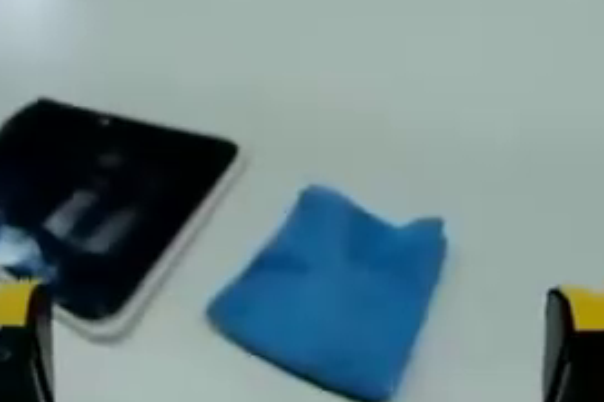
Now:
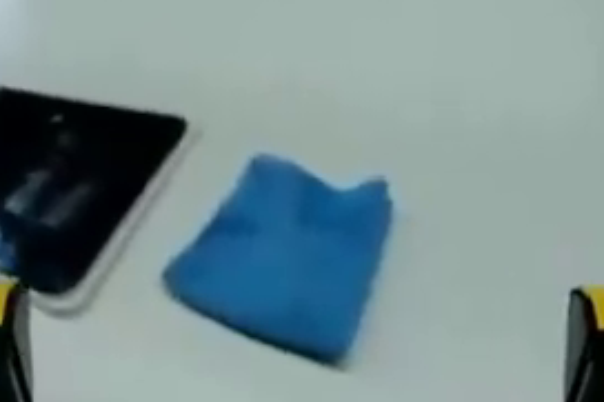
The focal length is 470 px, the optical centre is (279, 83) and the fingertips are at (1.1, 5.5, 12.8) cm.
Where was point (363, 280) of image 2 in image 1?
[412, 324]
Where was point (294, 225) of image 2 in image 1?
[344, 262]
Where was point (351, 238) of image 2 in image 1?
[402, 279]
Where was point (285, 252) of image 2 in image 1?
[334, 290]
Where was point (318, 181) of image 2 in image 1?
[371, 216]
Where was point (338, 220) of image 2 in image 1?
[390, 259]
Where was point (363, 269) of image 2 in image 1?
[413, 312]
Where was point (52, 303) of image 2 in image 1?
[91, 328]
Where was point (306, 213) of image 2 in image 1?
[357, 251]
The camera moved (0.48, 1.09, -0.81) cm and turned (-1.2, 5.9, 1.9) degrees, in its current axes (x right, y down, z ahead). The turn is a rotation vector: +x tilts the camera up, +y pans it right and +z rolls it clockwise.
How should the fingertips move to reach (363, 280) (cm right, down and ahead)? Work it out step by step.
Match in image 1: (412, 324)
Lens distortion: too large to triangulate
Depth ~ 19.6 cm
Right of the camera ~ 3.8 cm
Down from the camera ~ 8.9 cm
From the fingertips = (right, down, depth) - fingertips = (3.8, 8.9, 19.6) - (1.1, 5.5, 12.8) = (2.7, 3.4, 6.8) cm
Between the fingers? no
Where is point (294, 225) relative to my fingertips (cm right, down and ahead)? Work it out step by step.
Match in image 1: (344, 262)
Lens distortion: too large to triangulate
Depth ~ 22.9 cm
Right of the camera ~ 0.8 cm
Down from the camera ~ 7.2 cm
From the fingertips = (right, down, depth) - fingertips = (0.8, 7.2, 22.9) - (1.1, 5.5, 12.8) = (-0.3, 1.7, 10.1) cm
Between the fingers? no
